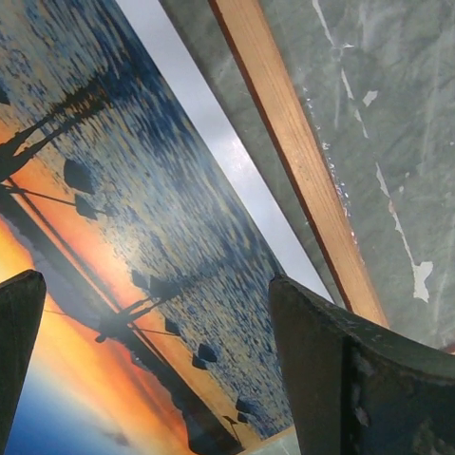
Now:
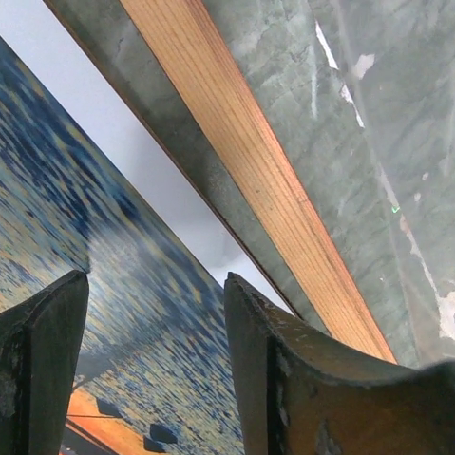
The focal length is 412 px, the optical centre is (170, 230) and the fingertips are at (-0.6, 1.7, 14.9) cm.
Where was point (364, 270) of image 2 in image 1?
[362, 239]
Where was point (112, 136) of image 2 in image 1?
[209, 127]
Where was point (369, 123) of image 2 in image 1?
[371, 135]
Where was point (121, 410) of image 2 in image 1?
[180, 330]
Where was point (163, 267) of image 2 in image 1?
[227, 220]
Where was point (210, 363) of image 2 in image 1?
[249, 297]
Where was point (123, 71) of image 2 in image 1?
[220, 89]
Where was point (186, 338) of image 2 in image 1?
[235, 276]
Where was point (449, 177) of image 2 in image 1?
[423, 176]
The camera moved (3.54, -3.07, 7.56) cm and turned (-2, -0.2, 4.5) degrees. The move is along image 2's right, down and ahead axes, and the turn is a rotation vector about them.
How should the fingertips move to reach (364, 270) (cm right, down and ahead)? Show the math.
Same point in image 1: (362, 239)
Lens distortion: small
Corrected for the turn = (362, 239) rotated by (2, 0.2, -4.5) degrees = (363, 209)
Disparity in y = 209 - 270 = -61 px
Pixels from centre = 209 - 230 = -21 px
Depth = (focal length × move down - pixels from centre × move ahead) / disparity = (412 × (-3.07) - (-21) × 7.56) / (-61) = (-1264.84 - (-158.76)) / (-61) = -1106.08 / (-61) = 18.1 cm
Right of the camera = (x - centre x) × depth / focal length = (364 - 170) × 18.1 / 412 = 8.5 cm
Down from the camera = (y - centre y) × depth / focal length = (270 - 230) × 18.1 / 412 = 1.8 cm
Offset = (right, down, depth) - fingertips = (8.5, 1.8, 18.1) - (-0.6, 1.7, 14.9) = (9.1, 0.1, 3.2) cm
Would the fingertips close on that exact spot? no
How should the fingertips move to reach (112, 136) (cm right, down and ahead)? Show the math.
Same point in image 1: (209, 127)
Lens distortion: small
Corrected for the turn = (209, 127) rotated by (2, 0.2, -4.5) degrees = (202, 109)
Disparity in x = 202 - 112 = 90 px
Pixels from centre = 202 - 170 = 32 px
Depth = (focal length × move right - pixels from centre × move ahead) / disparity = (412 × 3.54 - 32 × 7.56) / 90 = (1458.48 - 241.92) / 90 = 1216.56 / 90 = 13.5 cm
Right of the camera = (x - centre x) × depth / focal length = (112 - 170) × 13.5 / 412 = -1.9 cm
Down from the camera = (y - centre y) × depth / focal length = (136 - 230) × 13.5 / 412 = -3.1 cm
Offset = (right, down, depth) - fingertips = (-1.9, -3.1, 13.5) - (-0.6, 1.7, 14.9) = (-1.3, -4.8, -1.4) cm
Would the fingertips close on that exact spot? no
